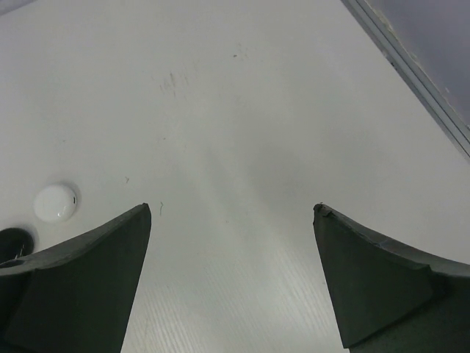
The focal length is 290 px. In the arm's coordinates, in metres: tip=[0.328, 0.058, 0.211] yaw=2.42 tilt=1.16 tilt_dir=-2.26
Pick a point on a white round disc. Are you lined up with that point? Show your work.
White round disc: pixel (56, 201)
Spot straight below the gripper: (243, 236)
Gap right in the image ≈ -0.224 m
Gap up in the image ≈ 0.040 m
Image right, in the arm's axes = (cos(yaw), sin(yaw)) = (cos(2.42), sin(2.42)) = (-0.751, 0.661)
Image up, in the arm's axes = (-sin(yaw), cos(yaw)) = (-0.661, -0.751)
Move = gap right × image right + gap up × image up = -0.224 × (-0.751, 0.661) + 0.040 × (-0.661, -0.751) = (0.142, -0.178) m
Target = tip + move = (0.328, 0.058) + (0.142, -0.178) = (0.470, -0.120) m
Length of the move = √(0.142² + (-0.178)²) = 0.228 m
Lined up (within 0.02 m)? 0.228 ≥ 0.02, so no
